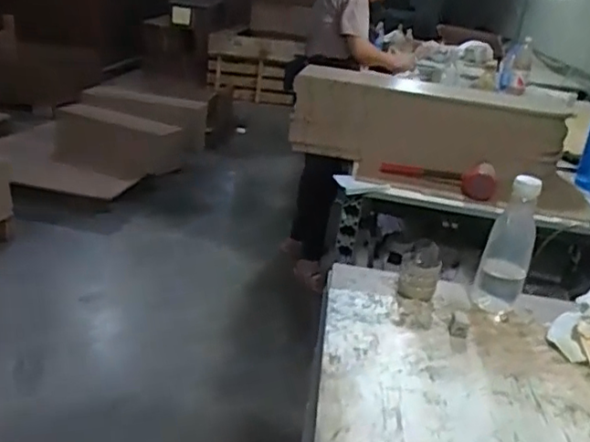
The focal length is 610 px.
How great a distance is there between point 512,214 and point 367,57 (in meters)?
2.03

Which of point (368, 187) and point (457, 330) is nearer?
point (457, 330)

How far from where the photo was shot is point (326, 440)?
68.5 cm

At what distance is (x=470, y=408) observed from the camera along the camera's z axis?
775 millimetres

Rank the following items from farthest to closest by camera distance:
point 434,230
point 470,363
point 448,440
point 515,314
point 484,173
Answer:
point 434,230
point 484,173
point 515,314
point 470,363
point 448,440

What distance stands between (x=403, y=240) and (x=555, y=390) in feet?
4.17

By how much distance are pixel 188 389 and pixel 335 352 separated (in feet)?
4.89

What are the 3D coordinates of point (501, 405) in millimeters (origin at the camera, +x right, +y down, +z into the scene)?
(266, 237, 789)

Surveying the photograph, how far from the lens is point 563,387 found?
0.85m

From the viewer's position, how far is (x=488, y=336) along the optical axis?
94.8cm

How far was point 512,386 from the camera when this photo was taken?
32.85 inches

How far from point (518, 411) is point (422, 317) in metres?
0.23

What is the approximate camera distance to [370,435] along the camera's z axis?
700 millimetres

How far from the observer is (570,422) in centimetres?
77.9

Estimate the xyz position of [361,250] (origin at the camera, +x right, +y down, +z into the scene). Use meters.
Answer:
(0.221, 0.099, 2.045)

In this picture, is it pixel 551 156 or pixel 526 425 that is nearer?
pixel 526 425

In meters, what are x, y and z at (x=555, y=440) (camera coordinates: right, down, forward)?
(0.314, 0.265, 0.739)

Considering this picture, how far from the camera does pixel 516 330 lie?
3.224ft

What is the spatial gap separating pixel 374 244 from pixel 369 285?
99.8 centimetres

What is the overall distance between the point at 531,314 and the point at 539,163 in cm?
109.6

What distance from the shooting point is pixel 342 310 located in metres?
0.96

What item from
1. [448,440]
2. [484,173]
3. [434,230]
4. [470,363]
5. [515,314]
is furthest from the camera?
[434,230]

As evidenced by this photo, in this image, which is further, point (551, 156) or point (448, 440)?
point (551, 156)
